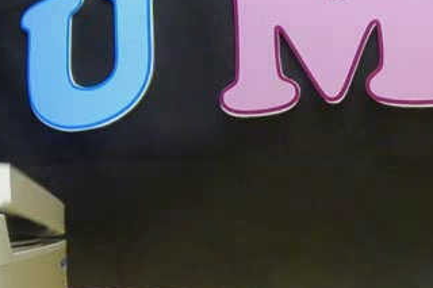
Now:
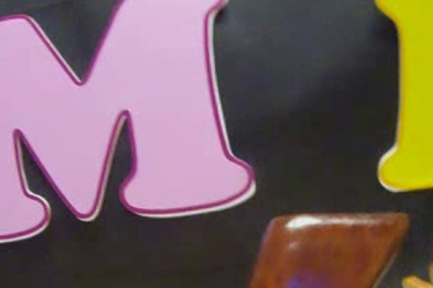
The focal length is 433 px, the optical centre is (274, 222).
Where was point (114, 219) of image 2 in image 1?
[355, 105]
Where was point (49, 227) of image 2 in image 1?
[296, 107]
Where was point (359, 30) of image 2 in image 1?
out of view
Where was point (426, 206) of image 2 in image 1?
out of view
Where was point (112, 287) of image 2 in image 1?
[343, 170]
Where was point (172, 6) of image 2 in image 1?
out of view
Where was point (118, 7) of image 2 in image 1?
out of view
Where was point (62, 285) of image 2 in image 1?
[296, 165]
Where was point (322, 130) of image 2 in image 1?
out of view
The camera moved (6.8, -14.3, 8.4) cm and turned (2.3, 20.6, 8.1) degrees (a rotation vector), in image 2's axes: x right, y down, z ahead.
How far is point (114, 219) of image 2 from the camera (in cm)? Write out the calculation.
Same point in image 1: (355, 105)
Lens distortion: too large to triangulate
Depth by eye ≈ 47.3 cm
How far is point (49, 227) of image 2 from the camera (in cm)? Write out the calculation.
Same point in image 1: (296, 107)
Lens distortion: too large to triangulate
Depth by eye ≈ 46.3 cm
